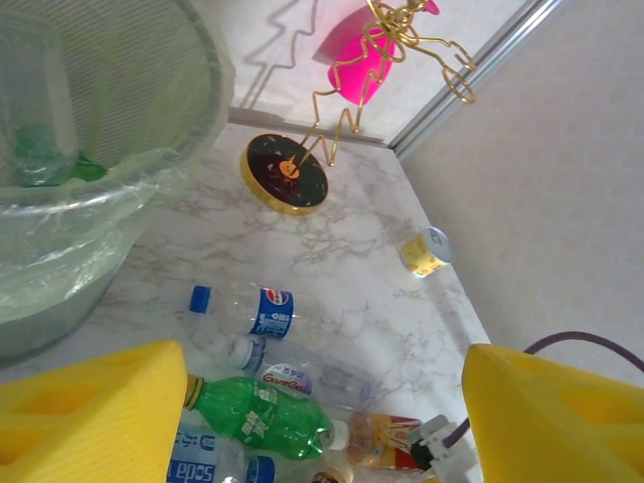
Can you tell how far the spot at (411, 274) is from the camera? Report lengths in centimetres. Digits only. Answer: 71.3
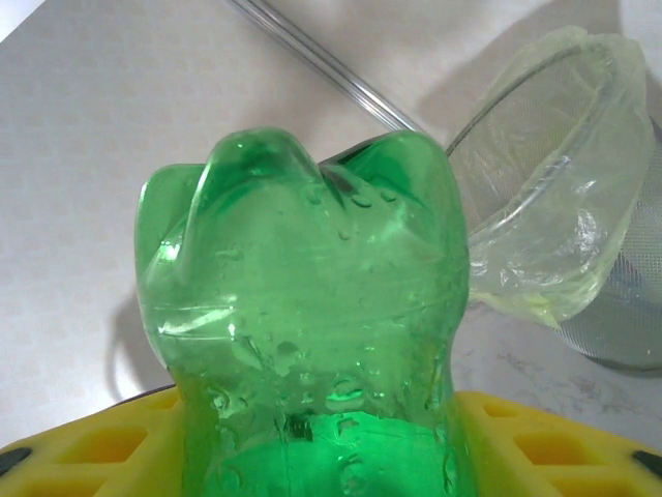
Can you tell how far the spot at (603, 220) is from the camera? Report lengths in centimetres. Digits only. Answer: 32.4
